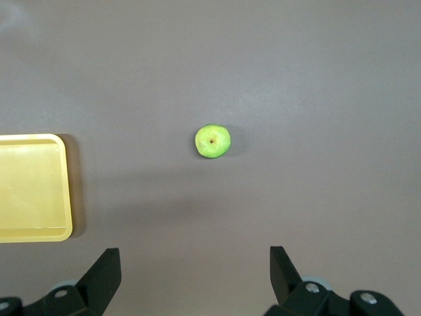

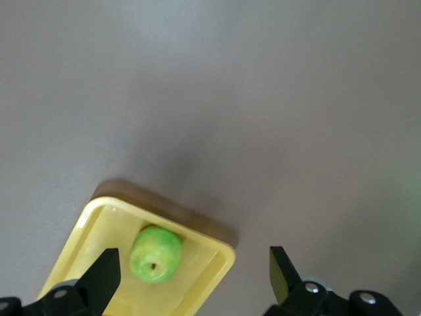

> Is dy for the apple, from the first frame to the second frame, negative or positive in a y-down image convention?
Positive
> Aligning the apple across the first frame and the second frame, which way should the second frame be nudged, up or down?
Up
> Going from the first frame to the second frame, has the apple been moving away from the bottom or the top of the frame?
The top
